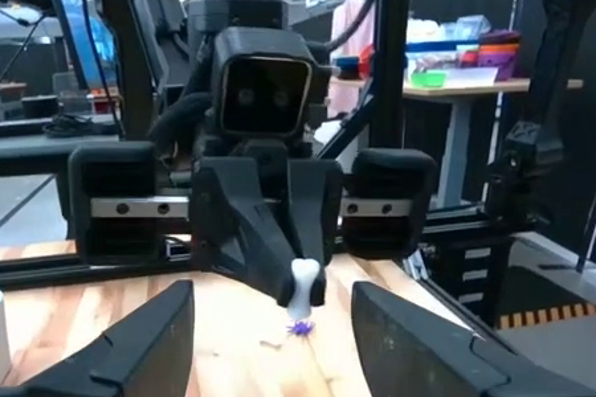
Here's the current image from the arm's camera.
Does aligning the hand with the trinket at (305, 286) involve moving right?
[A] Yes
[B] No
[A]

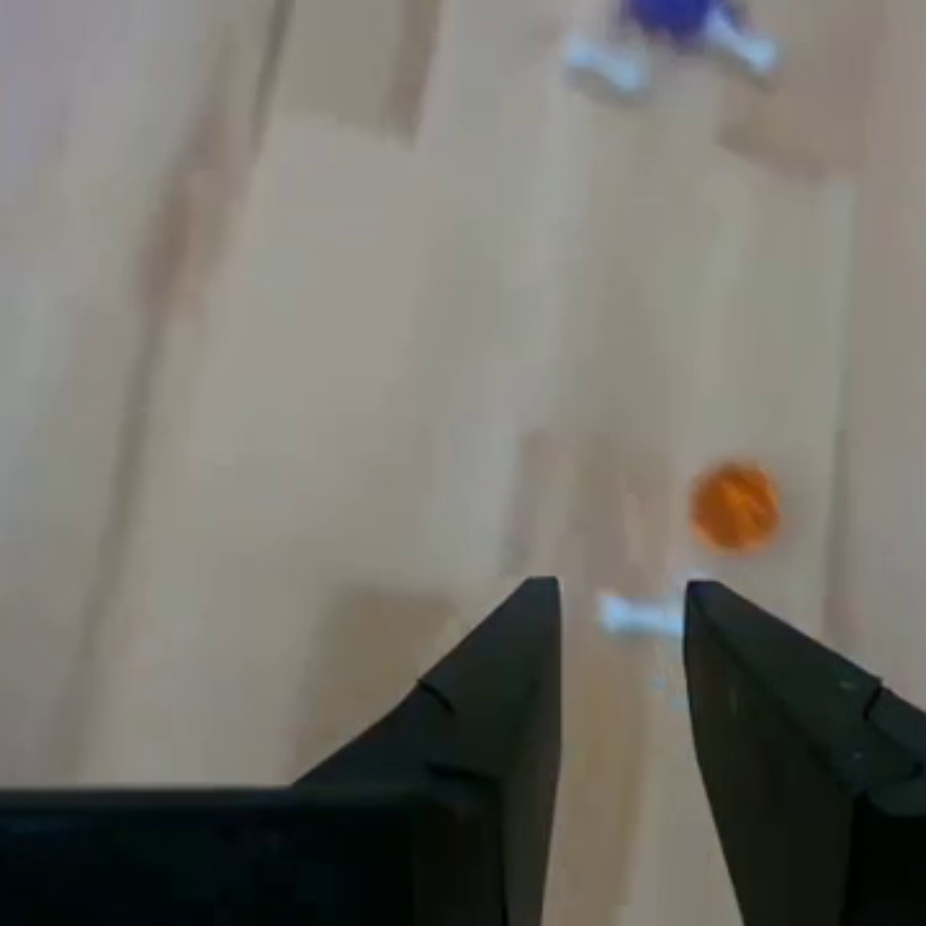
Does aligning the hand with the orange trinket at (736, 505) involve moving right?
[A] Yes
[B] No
[A]

